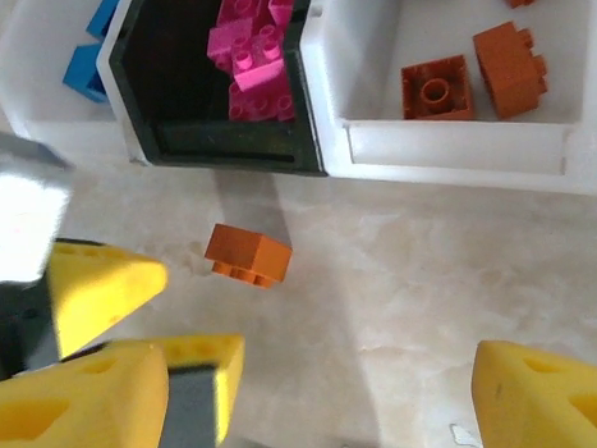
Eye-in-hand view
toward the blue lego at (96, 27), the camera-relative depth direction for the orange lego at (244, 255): farther
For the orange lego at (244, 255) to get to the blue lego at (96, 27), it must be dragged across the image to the left.
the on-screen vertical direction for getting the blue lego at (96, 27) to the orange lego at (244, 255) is down
